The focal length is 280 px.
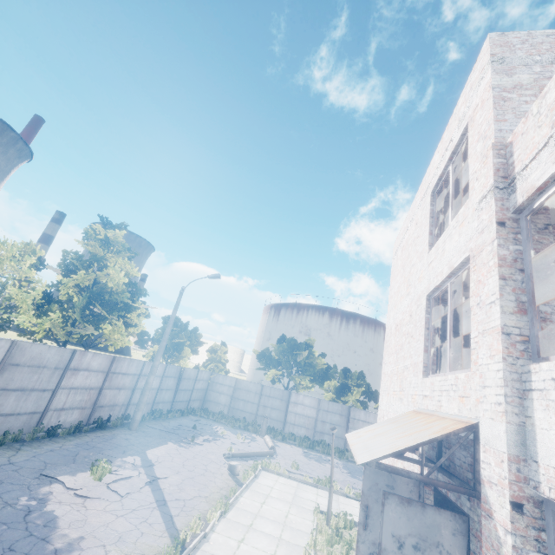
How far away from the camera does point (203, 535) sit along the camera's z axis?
25.6 feet

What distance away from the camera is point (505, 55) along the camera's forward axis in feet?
18.8

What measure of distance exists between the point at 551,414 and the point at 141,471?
43.3 ft

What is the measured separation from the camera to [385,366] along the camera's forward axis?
39.2 ft

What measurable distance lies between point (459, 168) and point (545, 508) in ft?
26.5

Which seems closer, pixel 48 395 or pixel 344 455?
pixel 48 395

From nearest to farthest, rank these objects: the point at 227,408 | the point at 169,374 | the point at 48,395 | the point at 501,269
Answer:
the point at 501,269
the point at 48,395
the point at 169,374
the point at 227,408

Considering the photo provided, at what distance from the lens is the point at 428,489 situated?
605 centimetres

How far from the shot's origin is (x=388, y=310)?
13.2 m

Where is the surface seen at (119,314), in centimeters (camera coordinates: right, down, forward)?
(-906, 211, 1589)

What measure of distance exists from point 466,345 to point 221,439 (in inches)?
644

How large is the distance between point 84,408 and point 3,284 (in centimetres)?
788

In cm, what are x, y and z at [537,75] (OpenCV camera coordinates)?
(505, -393, 539)

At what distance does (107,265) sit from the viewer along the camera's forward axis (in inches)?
659

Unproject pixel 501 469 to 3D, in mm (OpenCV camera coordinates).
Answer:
(2545, 2181, 3150)

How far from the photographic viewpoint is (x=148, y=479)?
10.3 meters

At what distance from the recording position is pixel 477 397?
4.27 metres

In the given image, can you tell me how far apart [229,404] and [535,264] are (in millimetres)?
29028

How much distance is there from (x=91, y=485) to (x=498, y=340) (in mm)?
12262

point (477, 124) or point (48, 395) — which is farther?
point (48, 395)

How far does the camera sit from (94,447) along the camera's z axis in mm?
12328

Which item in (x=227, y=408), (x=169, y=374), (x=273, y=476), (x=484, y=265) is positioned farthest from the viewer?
(x=227, y=408)

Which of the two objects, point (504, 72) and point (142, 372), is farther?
point (142, 372)
